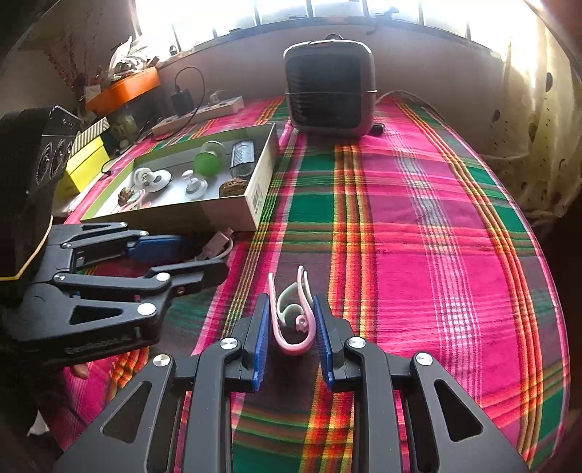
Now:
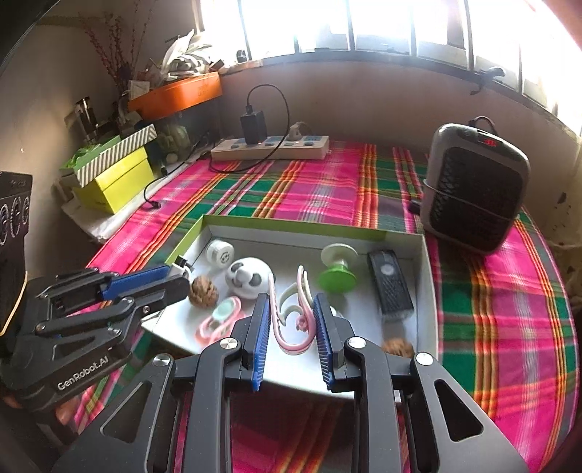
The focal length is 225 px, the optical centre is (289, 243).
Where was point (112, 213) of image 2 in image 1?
[78, 192]
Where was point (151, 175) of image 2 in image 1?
[107, 158]
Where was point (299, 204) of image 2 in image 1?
hidden
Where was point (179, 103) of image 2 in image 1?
[124, 97]
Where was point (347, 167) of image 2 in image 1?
[252, 113]
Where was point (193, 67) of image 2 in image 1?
[133, 66]
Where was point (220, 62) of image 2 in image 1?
[156, 58]
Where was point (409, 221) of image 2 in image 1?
[288, 130]
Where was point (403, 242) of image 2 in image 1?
[262, 132]
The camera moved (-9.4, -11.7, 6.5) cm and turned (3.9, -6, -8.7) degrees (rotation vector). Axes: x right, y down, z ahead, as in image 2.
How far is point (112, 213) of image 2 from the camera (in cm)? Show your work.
Same point in image 1: (78, 192)
Lens distortion: too large to triangulate
Depth by eye ≈ 37.9 cm
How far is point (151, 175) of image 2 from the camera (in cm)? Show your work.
Same point in image 1: (107, 158)
Lens distortion: too large to triangulate
Depth by eye ≈ 44.9 cm
